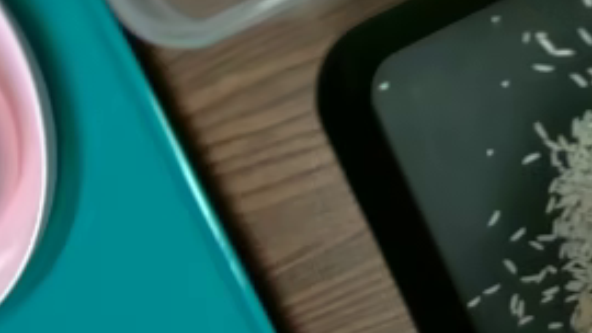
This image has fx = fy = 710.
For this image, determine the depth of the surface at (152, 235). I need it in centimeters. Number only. 30.5
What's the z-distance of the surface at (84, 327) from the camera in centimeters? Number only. 32.2
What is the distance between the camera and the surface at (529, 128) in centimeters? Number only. 25.4
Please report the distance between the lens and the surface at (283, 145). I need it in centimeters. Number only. 28.5
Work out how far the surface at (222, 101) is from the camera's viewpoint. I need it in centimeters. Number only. 29.0
